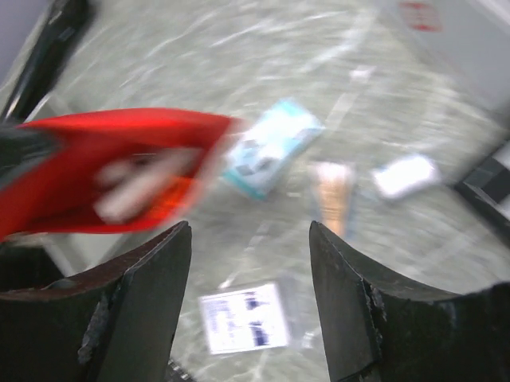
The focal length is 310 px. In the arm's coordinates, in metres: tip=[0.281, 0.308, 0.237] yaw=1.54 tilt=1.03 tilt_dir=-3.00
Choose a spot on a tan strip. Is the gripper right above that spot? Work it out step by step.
Tan strip: pixel (333, 199)
Going straight down, the gripper lands at: (312, 230)
Error right in the image ≈ 0.025 m
Error up in the image ≈ 0.036 m
Image right, in the arm's axes = (cos(yaw), sin(yaw)) = (cos(1.54), sin(1.54)) = (0.031, 1.000)
Image up, in the arm's axes = (-sin(yaw), cos(yaw)) = (-1.000, 0.031)
Move = error right × image right + error up × image up = 0.025 × (0.031, 1.000) + 0.036 × (-1.000, 0.031) = (-0.035, 0.026) m
Target = tip + move = (0.281, 0.308) + (-0.035, 0.026) = (0.246, 0.334) m
Length of the move = √((-0.035)² + 0.026²) = 0.044 m
Lined up (within 0.02 m)? 0.044 ≥ 0.02, so no
